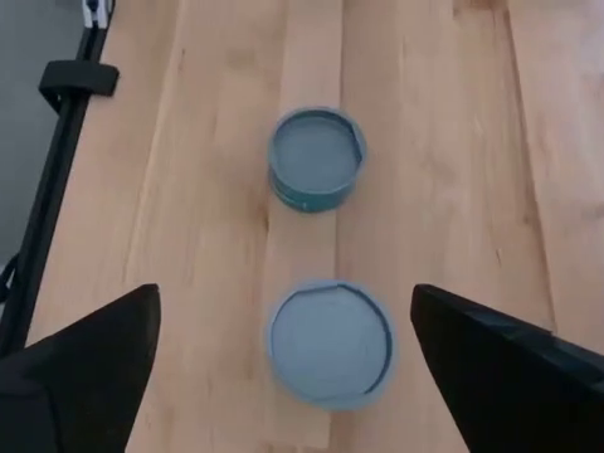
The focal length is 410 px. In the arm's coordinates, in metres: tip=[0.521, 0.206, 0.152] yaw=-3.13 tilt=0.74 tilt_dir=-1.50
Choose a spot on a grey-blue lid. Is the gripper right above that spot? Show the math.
Grey-blue lid: pixel (330, 332)
Going straight down, the gripper lands at: (286, 341)
Offset right in the image ≈ 0.023 m
Offset up in the image ≈ 0.005 m
Image right, in the arm's axes = (cos(yaw), sin(yaw)) = (cos(-3.13), sin(-3.13)) = (-1.000, -0.012)
Image up, in the arm's axes = (-sin(yaw), cos(yaw)) = (0.012, -1.000)
Move = offset right × image right + offset up × image up = 0.023 × (-1.000, -0.012) + 0.005 × (0.012, -1.000) = (-0.023, -0.005) m
New position = tip + move = (0.521, 0.206) + (-0.023, -0.005) = (0.498, 0.201) m
Length of the move = √((-0.023)² + (-0.005)²) = 0.024 m
Lined up (within 0.02 m)? 0.024 ≥ 0.02, so no
